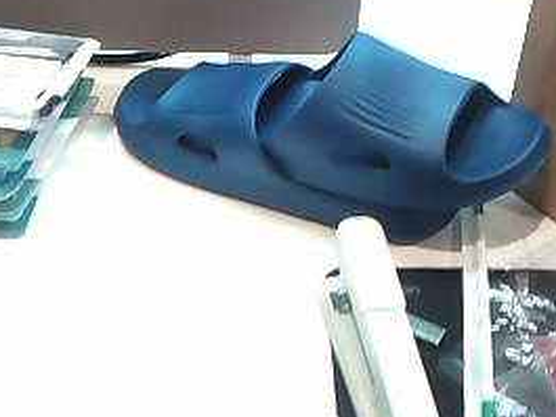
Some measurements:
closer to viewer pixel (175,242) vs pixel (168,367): Pixel (168,367).
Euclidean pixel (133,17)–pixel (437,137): 31.4 cm.
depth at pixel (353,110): 61.5 cm.
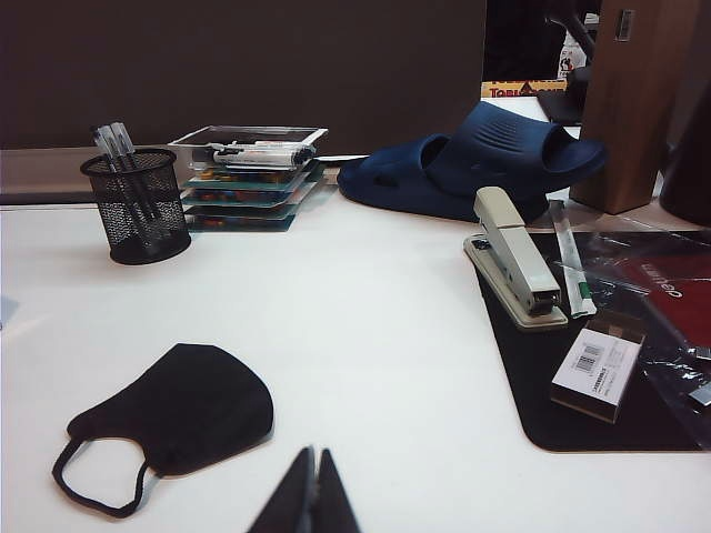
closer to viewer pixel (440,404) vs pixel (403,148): Pixel (440,404).
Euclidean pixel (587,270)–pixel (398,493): 27.9 cm.
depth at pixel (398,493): 26.8 cm.
